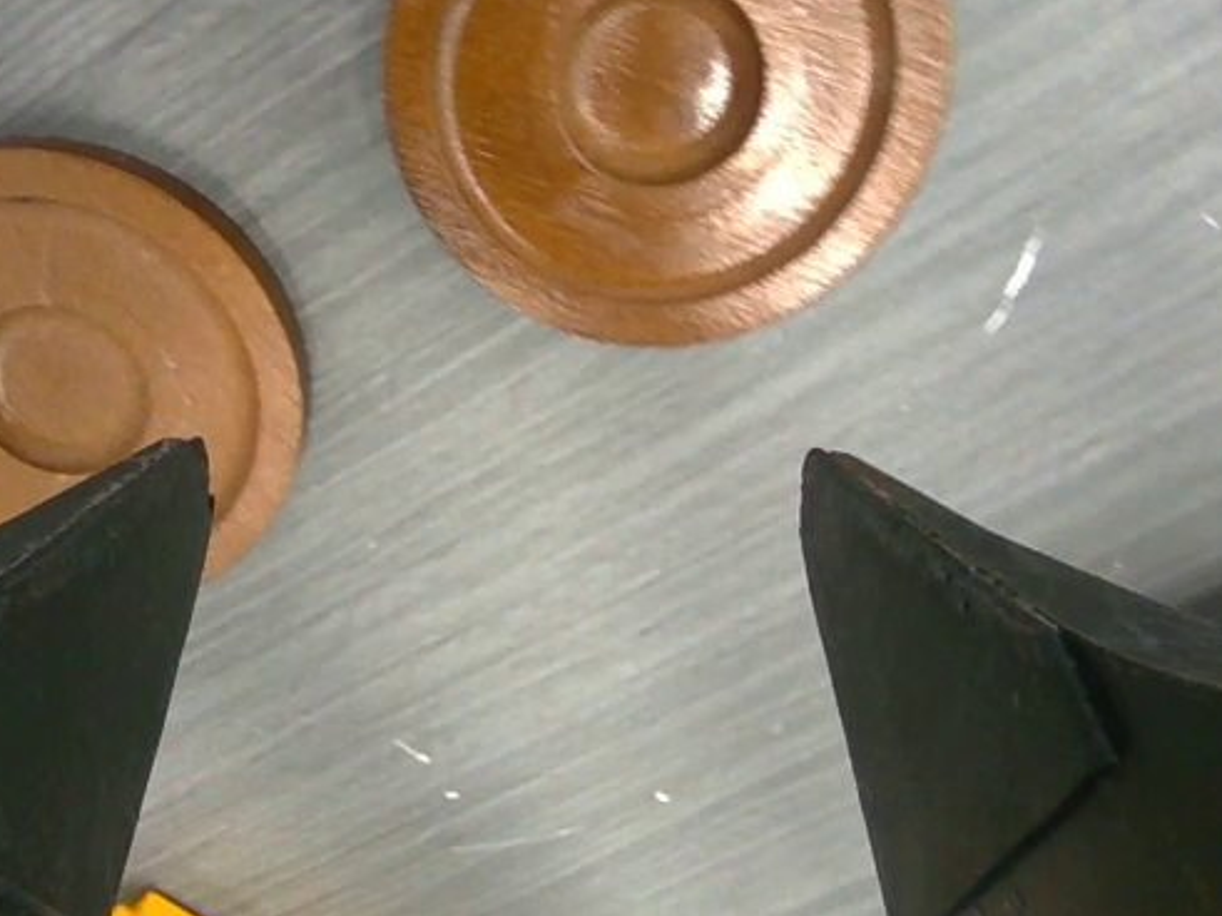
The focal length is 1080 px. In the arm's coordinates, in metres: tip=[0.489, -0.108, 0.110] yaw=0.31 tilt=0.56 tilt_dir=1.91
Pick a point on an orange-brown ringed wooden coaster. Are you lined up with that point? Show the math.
Orange-brown ringed wooden coaster: at (670, 28)
Spot straight below the gripper: (514, 302)
Gap right in the image ≈ 0.030 m
Gap up in the image ≈ 0.055 m
Image right, in the arm's axes = (cos(yaw), sin(yaw)) = (cos(0.31), sin(0.31)) = (0.952, 0.305)
Image up, in the arm's axes = (-sin(yaw), cos(yaw)) = (-0.305, 0.952)
Move = gap right × image right + gap up × image up = 0.030 × (0.952, 0.305) + 0.055 × (-0.305, 0.952) = (0.012, 0.062) m
Goal = tip + move = (0.489, -0.108) + (0.012, 0.062) = (0.501, -0.046) m
Length of the move = √(0.012² + 0.062²) = 0.063 m
Lined up (within 0.02 m)? 0.063 ≥ 0.02, so no
